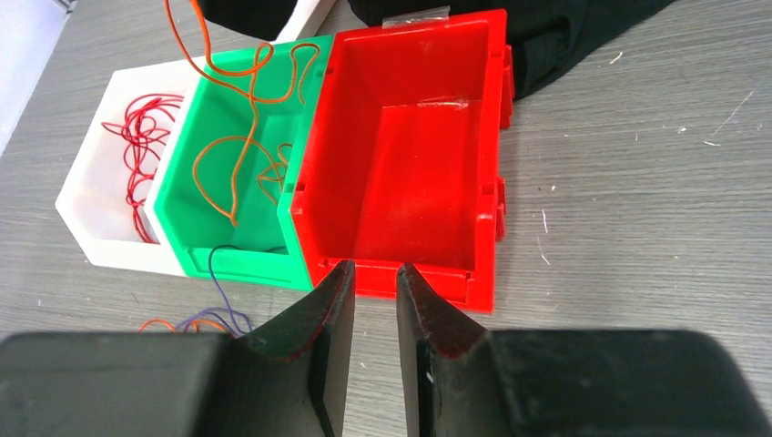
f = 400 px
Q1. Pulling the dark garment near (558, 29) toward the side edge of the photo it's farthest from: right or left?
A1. left

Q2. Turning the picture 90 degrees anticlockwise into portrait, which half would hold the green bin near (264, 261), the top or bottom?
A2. bottom

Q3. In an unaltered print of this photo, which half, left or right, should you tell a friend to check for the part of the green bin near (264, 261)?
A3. left

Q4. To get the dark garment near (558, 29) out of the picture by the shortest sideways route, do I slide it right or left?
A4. right

